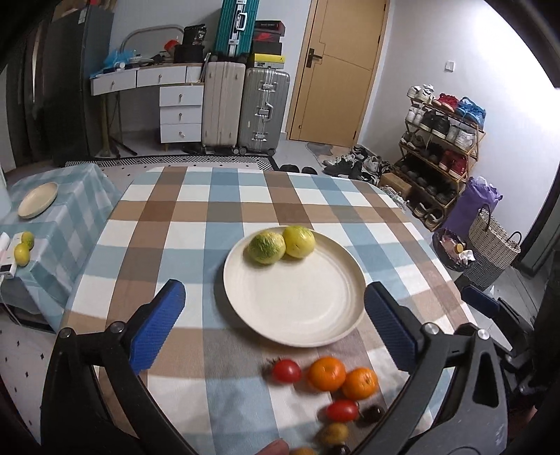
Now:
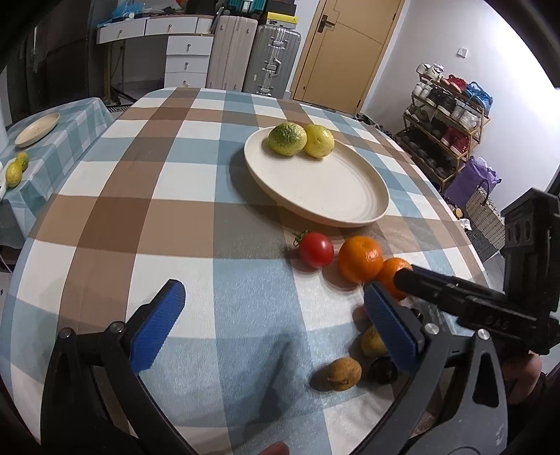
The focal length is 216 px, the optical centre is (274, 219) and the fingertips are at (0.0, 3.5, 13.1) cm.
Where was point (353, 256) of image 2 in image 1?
[317, 376]
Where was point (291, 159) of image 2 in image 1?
[272, 267]
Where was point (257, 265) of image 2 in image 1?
[239, 384]
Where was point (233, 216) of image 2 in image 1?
[218, 344]
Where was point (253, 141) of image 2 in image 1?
[234, 255]
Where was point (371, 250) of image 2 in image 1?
[332, 372]
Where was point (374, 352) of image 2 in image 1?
[330, 443]
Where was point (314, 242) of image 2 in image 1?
[284, 368]
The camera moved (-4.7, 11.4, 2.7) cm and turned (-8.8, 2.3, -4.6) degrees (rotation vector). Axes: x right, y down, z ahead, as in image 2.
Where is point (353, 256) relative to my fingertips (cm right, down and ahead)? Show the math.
Match in image 1: (317, 376)
Lens distortion: too large to triangulate
Estimated depth ≈ 18.7 cm
Right of the camera ≈ 7.3 cm
Down from the camera ≈ 3.4 cm
From the fingertips = (right, down, depth) − fingertips = (7.3, 3.4, 18.7) − (0.0, 3.5, 13.1) = (7.3, -0.1, 5.6) cm
Between the fingers? no
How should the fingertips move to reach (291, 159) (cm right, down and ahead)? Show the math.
Match in image 1: (272, 267)
Lens distortion: small
Corrected for the turn = (272, 267) rotated by (8.8, -2.3, 4.6) degrees = (261, 233)
Disparity in y = 233 − 159 = 74 px
Pixels from centre = 233 − 219 = 14 px
Depth = (focal length × move down − pixels from centre × move ahead) ÷ disparity = (216 × 11.4 − 14 × 2.7) ÷ 74 = (2462.4 − 37.8) ÷ 74 = 2424.6 ÷ 74 = 32.8 cm
Right of the camera ≈ 2.7 cm
Down from the camera ≈ -9.4 cm
From the fingertips = (right, down, depth) − fingertips = (2.7, -9.4, 32.8) − (0.0, 3.5, 13.1) = (2.7, -12.9, 19.7) cm
Between the fingers? no
